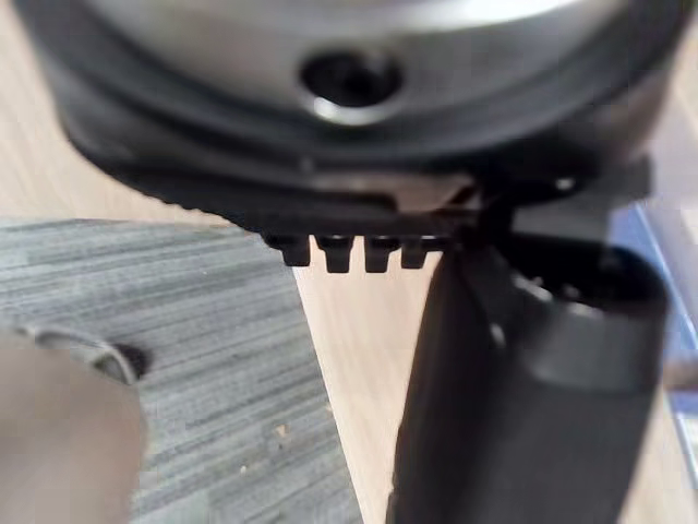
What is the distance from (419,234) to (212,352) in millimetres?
548

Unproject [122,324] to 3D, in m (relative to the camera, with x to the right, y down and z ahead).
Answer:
(-0.362, 0.062, 0.489)

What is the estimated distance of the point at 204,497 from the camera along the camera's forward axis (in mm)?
487

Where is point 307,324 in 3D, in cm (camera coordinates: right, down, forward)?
(-10.7, 8.0, 61.6)

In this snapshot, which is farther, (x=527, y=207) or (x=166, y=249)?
(x=166, y=249)

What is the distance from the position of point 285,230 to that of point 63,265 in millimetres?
577

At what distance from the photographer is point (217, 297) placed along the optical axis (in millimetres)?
557

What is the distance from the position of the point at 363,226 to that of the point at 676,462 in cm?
30.2

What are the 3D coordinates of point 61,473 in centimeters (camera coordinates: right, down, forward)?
(-11.5, 7.2, 12.1)

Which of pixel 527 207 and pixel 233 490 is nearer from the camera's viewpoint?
pixel 527 207

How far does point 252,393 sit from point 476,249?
57.2cm

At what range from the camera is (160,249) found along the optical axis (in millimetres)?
536

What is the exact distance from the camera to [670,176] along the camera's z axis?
219mm

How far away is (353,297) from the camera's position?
1.925 ft

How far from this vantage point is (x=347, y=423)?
0.573m

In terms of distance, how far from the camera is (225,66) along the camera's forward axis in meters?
0.042

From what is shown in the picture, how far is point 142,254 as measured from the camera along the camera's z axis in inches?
20.55

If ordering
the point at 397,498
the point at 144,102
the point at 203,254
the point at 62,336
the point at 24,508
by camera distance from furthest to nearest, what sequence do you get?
the point at 203,254 > the point at 62,336 > the point at 24,508 > the point at 397,498 > the point at 144,102

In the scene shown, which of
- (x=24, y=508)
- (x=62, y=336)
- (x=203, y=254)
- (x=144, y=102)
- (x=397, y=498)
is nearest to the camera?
(x=144, y=102)

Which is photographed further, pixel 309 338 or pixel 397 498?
pixel 309 338

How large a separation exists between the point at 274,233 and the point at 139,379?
0.532 meters

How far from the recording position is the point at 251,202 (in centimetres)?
6.1

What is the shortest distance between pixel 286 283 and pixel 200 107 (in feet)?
1.928
